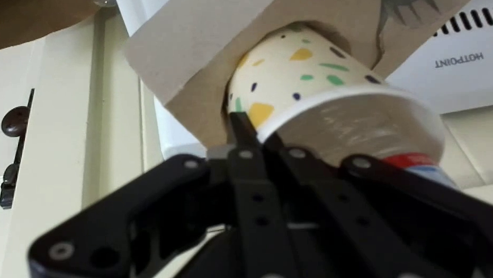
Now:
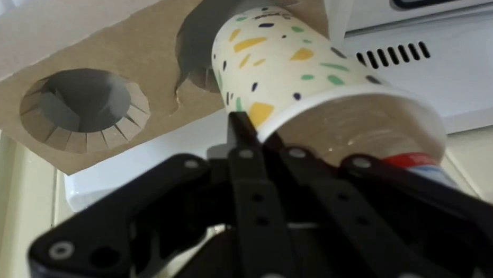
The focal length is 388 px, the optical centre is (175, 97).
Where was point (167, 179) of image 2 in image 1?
on the gripper
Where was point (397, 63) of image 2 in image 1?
[490, 24]
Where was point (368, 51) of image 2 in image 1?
[459, 12]
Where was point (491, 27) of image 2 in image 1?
out of view
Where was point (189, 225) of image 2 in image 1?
on the gripper
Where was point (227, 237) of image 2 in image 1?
on the gripper
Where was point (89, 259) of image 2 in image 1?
on the gripper
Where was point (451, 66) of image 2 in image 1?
out of view
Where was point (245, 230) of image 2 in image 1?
on the gripper
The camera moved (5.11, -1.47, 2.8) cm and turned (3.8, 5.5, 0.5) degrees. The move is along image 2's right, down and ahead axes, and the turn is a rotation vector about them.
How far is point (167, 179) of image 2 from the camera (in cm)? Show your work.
In image 1: it moves with the camera, so can't triangulate
Estimated depth ≈ 11.1 cm
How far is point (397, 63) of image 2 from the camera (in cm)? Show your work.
In image 1: (490, 24)
Lens distortion: small
Without the rotation = (490, 24) rotated by (-3.8, -5.5, -0.5) degrees = (429, 52)
Disparity in x = 429 - 397 = 32 px
Pixels from centre = 429 - 175 = 254 px
Depth = (focal length * move right - pixels from centre * move ahead) / disparity = (388 * 5.11 - 254 * 2.8) / 32 = (1982.68 - 711.2) / 32 = 1271.48 / 32 = 39.7 cm
